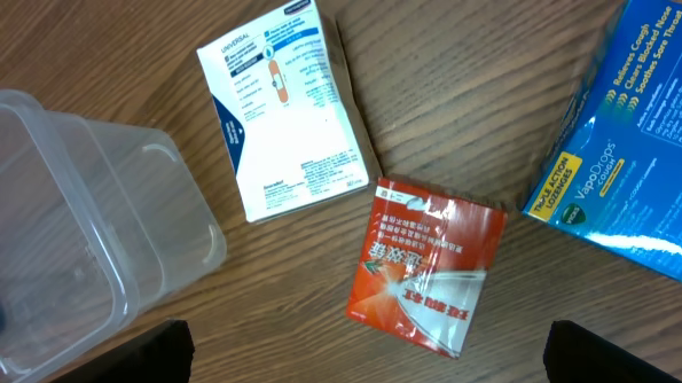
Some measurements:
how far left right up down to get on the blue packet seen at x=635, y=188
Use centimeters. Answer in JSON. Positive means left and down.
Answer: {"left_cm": -12, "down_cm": -1}
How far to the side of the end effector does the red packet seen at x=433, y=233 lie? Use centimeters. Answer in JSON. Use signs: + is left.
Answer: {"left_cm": -4}
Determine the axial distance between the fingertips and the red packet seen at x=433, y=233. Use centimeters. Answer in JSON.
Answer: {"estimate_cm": 11}
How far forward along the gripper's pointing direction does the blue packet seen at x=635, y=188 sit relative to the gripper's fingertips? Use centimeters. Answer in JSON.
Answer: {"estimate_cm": 9}
